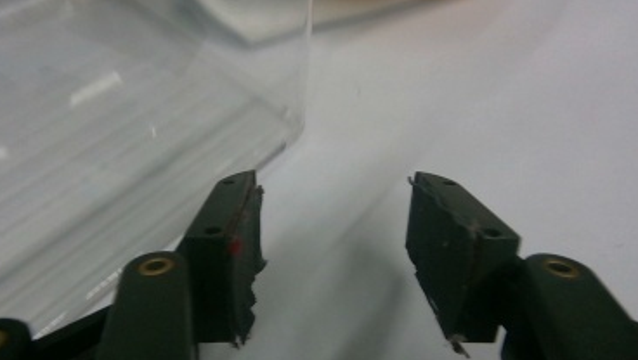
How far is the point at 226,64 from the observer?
0.571 ft

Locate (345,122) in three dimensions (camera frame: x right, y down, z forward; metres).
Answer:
(0.011, -0.024, 0.156)

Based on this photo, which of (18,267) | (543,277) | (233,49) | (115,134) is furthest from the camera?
(233,49)

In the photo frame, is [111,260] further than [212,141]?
No

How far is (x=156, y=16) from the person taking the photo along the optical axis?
0.195 meters

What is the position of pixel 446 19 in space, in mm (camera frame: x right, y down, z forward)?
(68, -85, 206)

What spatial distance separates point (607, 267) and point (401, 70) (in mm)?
110

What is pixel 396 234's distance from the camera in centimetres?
12.7

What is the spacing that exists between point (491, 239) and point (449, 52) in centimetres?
14.4

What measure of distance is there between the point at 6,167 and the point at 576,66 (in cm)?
25.0

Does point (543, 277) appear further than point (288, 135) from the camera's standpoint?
No

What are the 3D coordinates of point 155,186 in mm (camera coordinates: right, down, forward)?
(-59, 2, 133)

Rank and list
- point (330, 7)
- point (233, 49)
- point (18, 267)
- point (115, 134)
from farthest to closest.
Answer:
point (330, 7) → point (233, 49) → point (115, 134) → point (18, 267)

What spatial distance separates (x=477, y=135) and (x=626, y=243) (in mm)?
61

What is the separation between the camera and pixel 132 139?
143 mm

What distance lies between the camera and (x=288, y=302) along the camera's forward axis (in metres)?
0.110

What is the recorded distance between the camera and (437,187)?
89 millimetres

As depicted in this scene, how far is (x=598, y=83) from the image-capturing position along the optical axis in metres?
0.181

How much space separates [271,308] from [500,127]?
0.119 m

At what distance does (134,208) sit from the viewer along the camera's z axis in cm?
12.7

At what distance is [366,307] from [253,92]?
4.02 inches

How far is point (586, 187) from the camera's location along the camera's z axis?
0.474 ft

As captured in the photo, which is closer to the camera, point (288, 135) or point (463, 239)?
point (463, 239)
